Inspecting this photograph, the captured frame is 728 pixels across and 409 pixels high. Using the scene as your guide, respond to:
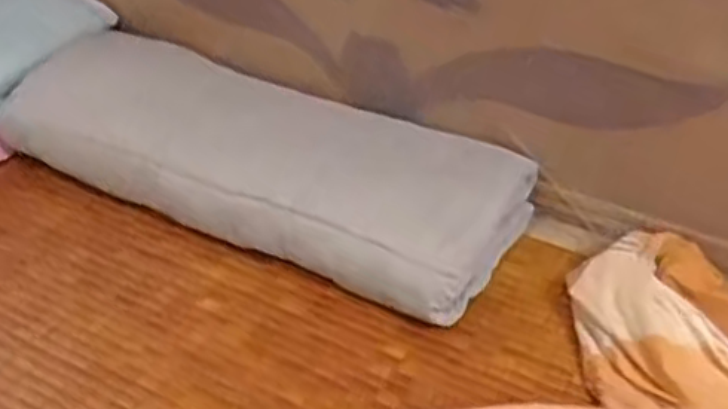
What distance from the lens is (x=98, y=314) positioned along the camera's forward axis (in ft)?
4.638

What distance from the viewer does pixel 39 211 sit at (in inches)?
64.12

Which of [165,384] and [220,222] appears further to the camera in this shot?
[220,222]

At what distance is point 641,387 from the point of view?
48.55 inches

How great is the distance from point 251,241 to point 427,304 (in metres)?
0.324

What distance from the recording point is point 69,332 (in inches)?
54.67

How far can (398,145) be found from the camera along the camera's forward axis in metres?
1.610

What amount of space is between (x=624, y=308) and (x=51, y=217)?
3.307ft

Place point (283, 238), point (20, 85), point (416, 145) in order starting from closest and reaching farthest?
point (283, 238)
point (416, 145)
point (20, 85)

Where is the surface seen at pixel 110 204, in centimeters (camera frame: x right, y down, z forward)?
(-46.3, 0.0, 163.9)

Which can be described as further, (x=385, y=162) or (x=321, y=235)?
(x=385, y=162)

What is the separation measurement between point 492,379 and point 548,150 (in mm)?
411

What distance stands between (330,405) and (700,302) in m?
0.559

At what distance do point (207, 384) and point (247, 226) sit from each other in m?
0.282

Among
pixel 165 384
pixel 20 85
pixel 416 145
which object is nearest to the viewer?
pixel 165 384

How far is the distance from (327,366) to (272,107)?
22.66 inches

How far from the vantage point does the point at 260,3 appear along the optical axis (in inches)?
69.14

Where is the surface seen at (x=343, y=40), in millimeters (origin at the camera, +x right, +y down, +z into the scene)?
(-39, -318, 1732)

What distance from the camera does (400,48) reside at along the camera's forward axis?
5.459 feet

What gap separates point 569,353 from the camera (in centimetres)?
131.1

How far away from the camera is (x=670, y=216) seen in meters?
1.484

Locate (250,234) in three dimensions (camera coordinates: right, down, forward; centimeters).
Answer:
(-18.8, 4.9, 147.3)

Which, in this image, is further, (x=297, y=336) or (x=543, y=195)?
(x=543, y=195)
